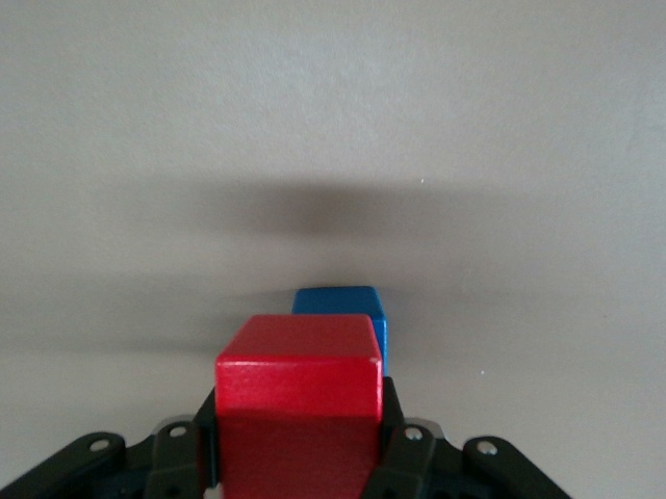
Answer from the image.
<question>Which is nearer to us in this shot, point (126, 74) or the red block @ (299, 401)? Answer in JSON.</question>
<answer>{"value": "red block @ (299, 401)"}</answer>
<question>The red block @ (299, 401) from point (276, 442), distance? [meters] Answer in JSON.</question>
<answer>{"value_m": 0.015}</answer>
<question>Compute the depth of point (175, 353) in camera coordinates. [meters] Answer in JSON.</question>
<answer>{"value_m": 0.257}</answer>
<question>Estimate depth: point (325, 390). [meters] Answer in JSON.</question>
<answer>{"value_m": 0.124}</answer>
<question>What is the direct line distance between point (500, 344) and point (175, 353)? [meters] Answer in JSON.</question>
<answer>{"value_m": 0.209}</answer>
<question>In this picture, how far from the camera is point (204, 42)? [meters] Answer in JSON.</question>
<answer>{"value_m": 0.211}</answer>
